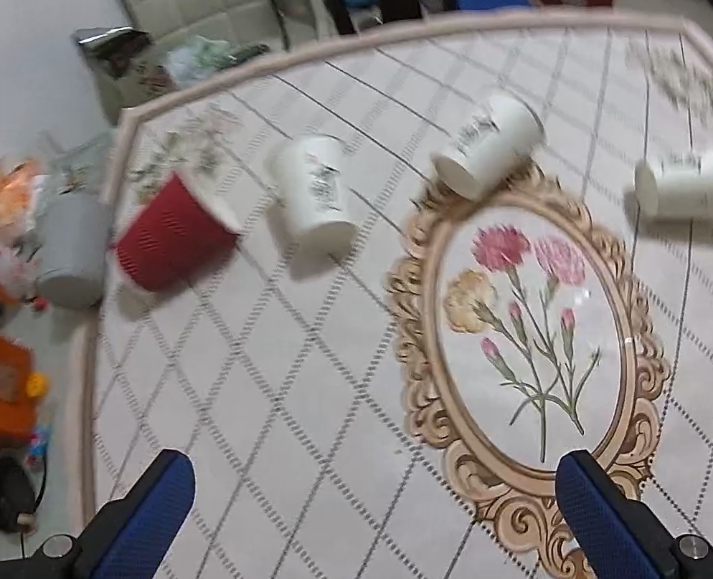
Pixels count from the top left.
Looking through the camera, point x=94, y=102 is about 87.9 centimetres away.
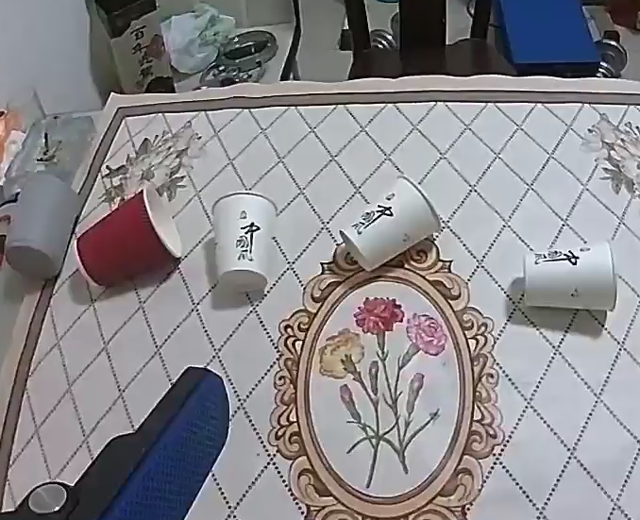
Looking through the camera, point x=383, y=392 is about 54.5 centimetres away.
